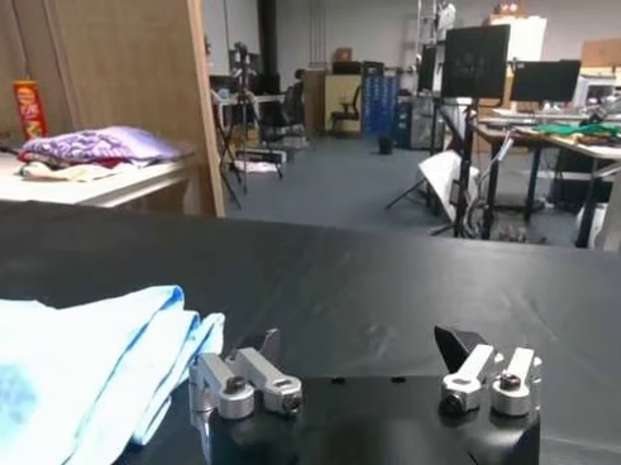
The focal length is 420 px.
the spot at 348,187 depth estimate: 3.991m.
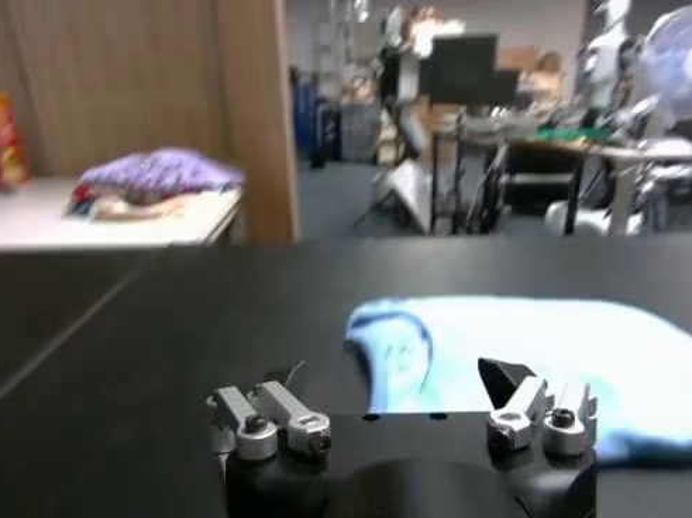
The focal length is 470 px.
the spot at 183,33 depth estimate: 1.275m.
